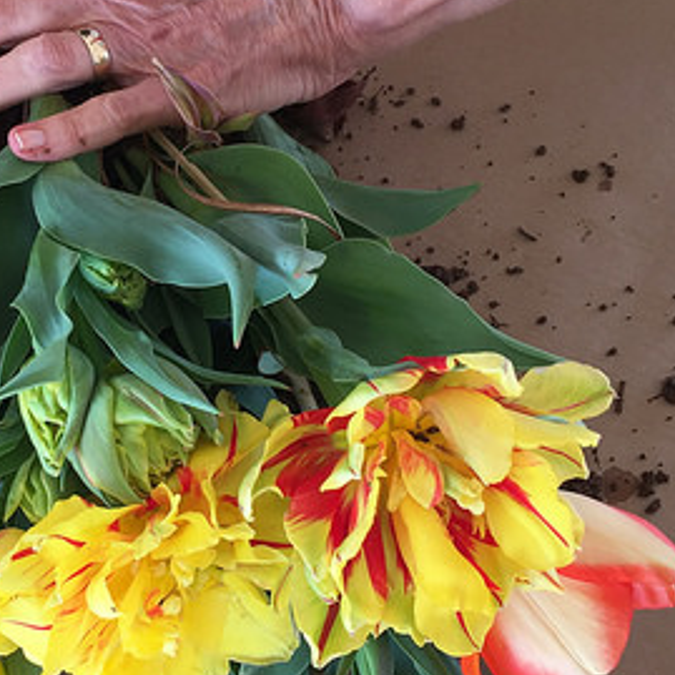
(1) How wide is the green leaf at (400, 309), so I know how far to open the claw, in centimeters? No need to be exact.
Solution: 4
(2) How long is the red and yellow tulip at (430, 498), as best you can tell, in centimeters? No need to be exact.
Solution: 12
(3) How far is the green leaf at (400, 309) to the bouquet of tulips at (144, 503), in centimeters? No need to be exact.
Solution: 14
